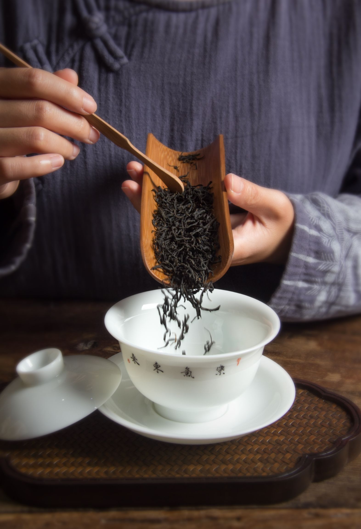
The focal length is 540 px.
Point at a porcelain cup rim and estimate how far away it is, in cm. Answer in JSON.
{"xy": [199, 356], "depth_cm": 26.8}
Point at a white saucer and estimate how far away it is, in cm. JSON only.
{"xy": [221, 429], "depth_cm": 29.5}
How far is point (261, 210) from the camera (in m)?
0.382
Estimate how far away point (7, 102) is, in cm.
33.8
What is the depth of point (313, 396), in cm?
33.3
